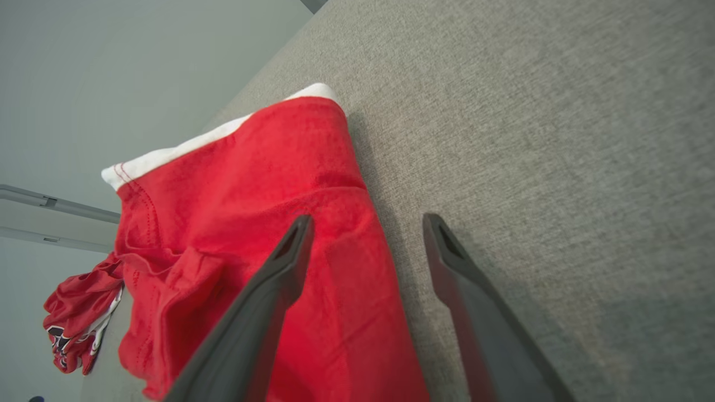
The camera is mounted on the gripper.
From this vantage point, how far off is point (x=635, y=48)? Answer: 0.091 m
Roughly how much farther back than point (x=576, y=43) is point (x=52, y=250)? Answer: 0.585 m
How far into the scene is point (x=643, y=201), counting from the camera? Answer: 0.080 m
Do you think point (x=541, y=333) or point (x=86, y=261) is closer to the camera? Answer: point (x=541, y=333)
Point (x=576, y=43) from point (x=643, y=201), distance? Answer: 0.065 m
